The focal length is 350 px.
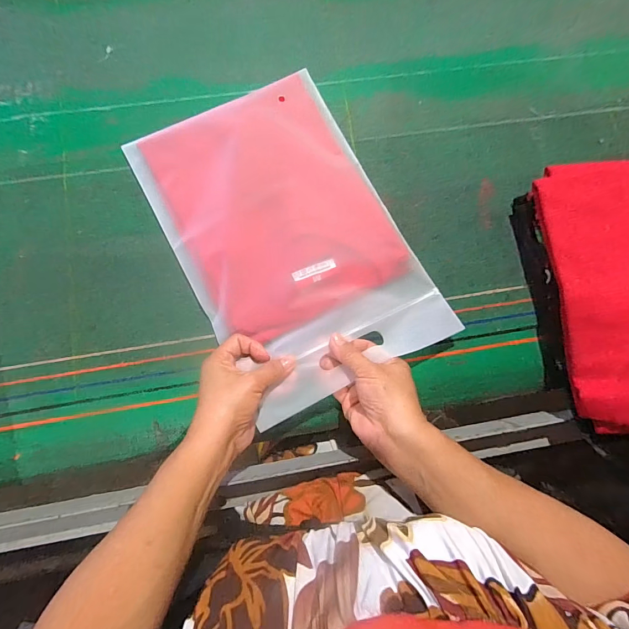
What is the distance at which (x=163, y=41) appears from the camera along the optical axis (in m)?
0.44

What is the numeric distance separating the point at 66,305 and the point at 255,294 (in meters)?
0.21

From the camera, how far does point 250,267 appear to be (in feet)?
1.26

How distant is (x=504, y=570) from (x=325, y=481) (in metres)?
0.17

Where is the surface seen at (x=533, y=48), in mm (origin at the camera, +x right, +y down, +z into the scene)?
(293, -360, 500)

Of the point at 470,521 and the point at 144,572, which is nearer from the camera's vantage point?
the point at 144,572

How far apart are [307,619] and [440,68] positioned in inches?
23.43

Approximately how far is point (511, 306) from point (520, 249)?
7.2 centimetres

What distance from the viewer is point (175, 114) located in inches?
16.85

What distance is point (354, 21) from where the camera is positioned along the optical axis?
47.8 cm

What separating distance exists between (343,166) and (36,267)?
370 millimetres

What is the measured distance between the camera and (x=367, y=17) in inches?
18.84

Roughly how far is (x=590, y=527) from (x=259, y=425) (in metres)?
0.28

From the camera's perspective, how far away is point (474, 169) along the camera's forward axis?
0.46m

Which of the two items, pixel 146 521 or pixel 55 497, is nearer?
pixel 146 521

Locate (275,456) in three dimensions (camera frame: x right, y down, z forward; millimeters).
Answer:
(-48, 171, 425)

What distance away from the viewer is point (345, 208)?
0.41 meters

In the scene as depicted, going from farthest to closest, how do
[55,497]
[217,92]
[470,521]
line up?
1. [217,92]
2. [55,497]
3. [470,521]

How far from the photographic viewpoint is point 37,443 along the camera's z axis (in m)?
0.36

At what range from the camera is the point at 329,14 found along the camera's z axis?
0.48 meters

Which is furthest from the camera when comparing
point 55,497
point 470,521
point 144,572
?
point 55,497

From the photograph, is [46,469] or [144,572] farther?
[46,469]

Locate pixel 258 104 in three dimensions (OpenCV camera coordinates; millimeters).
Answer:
(-69, -252, 418)
